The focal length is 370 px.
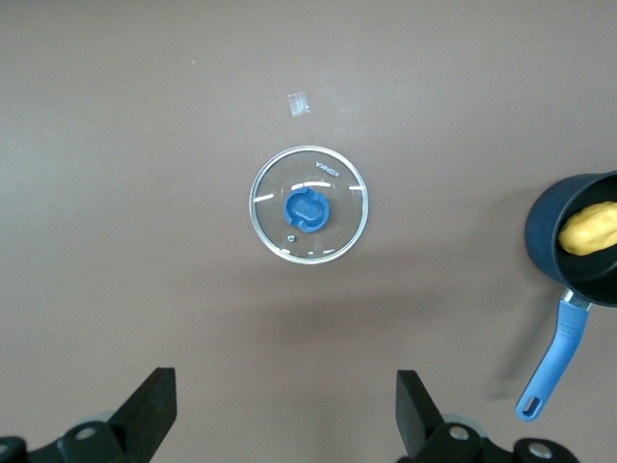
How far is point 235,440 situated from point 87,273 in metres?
0.362

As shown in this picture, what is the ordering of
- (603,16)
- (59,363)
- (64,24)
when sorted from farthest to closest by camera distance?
(59,363), (64,24), (603,16)

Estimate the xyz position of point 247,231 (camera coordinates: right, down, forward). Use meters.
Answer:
(-0.095, -0.007, 0.554)

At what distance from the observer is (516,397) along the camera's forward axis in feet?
1.882

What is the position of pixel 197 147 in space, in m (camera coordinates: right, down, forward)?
(-0.164, -0.127, 0.535)

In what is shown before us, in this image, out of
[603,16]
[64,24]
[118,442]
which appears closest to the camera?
[118,442]

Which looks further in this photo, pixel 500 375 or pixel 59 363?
pixel 59 363

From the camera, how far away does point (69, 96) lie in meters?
0.532

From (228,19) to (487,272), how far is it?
50.7cm

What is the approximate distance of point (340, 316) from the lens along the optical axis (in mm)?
569

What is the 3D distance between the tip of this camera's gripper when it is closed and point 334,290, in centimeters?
40.2

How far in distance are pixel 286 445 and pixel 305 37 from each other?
0.624 meters

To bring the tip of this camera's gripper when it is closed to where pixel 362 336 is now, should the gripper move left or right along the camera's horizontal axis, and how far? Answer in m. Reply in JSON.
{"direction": "right", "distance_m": 0.088}

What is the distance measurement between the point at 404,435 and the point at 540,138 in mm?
506

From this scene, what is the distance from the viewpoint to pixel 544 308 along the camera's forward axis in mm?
548

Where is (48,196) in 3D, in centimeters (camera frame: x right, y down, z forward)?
(-39.8, -6.0, 56.0)

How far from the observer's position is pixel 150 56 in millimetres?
514

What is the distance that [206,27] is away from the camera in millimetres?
503

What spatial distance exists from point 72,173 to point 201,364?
351mm

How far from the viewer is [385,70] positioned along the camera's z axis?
0.500 meters

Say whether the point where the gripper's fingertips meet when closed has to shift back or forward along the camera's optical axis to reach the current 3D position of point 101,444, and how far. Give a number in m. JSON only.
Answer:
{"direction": "back", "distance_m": 0.065}

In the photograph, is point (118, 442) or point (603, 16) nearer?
point (118, 442)

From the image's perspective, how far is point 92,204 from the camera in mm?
559

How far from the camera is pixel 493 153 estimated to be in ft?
1.681

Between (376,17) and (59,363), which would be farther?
(59,363)

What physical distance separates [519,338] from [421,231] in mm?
222

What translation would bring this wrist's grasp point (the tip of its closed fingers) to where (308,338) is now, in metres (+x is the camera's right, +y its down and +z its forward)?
(0.005, 0.096, 0.414)
